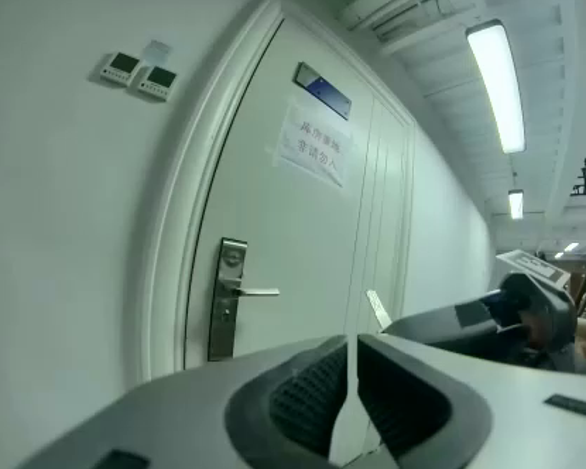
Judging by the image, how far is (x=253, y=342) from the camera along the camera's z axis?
59.2 cm

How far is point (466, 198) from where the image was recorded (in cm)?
181.7

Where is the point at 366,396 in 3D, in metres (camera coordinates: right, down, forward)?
(0.033, 0.083, 0.088)

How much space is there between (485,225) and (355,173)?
323.0 centimetres

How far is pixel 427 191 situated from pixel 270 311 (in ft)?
4.078

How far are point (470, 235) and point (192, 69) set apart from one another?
274.8cm

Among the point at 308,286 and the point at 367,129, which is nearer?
the point at 308,286

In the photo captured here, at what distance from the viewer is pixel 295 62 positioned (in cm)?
66.1

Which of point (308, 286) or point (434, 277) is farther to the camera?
point (434, 277)

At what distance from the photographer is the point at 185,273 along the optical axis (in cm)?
50.8

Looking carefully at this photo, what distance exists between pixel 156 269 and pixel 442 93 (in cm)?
198.7

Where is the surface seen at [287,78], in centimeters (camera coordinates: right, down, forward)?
(-4.4, -53.0, 64.7)

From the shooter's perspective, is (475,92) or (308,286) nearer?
(308,286)

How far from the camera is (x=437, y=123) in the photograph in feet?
4.602

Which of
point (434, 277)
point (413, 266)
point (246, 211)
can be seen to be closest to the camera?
point (246, 211)

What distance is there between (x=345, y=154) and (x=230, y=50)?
1.733 feet

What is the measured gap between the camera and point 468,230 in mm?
1825

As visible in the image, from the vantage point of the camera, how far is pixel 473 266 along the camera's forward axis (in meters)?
2.002

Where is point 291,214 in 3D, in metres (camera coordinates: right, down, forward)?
(-0.005, -0.063, 0.667)

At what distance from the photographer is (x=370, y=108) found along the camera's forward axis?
0.880m

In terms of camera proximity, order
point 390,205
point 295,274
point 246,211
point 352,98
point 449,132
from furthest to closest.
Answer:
1. point 449,132
2. point 390,205
3. point 352,98
4. point 295,274
5. point 246,211

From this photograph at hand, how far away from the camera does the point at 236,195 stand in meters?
0.578

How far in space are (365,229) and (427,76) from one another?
1324 millimetres
